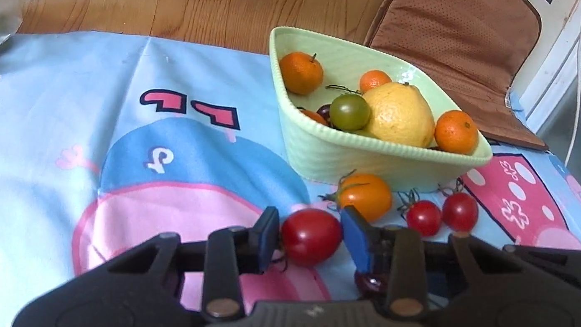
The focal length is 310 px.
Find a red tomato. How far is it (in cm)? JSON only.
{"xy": [312, 235], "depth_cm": 14.5}
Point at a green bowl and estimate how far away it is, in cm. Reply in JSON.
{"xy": [328, 151], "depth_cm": 17.4}
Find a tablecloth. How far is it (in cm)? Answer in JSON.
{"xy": [47, 122], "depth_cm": 15.0}
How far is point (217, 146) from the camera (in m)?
0.194
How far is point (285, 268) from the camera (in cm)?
14.7
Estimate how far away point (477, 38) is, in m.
0.443
